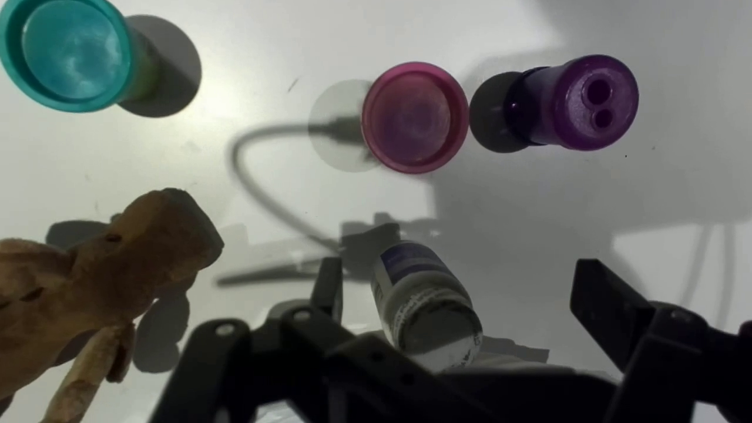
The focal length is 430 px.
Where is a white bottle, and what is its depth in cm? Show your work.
Location: (420, 299)
Edge pixels: (382, 328), (463, 287)
Span in the image = √((463 - 382)² + (328 - 287)²) = 91 px
Physical span ≈ 4.4 cm
Distance from the camera = focal length · physical span / span in the image = 430 · 4.4 / 91 = 20.8 cm
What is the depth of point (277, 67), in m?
0.238
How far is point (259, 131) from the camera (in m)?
0.245
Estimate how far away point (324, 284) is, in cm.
13.4
